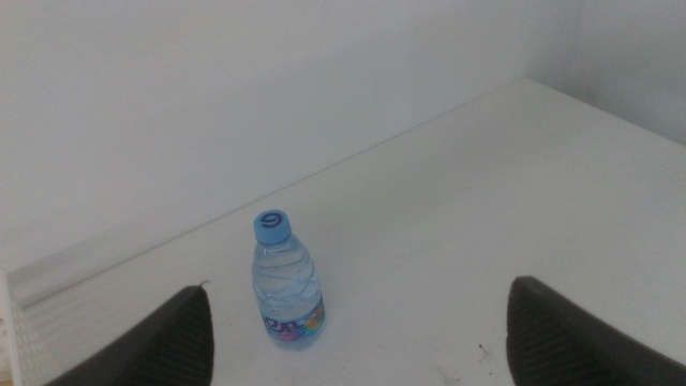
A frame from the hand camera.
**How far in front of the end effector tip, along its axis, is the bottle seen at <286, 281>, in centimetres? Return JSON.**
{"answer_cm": 28.2}

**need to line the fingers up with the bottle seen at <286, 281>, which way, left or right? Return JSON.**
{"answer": "left"}

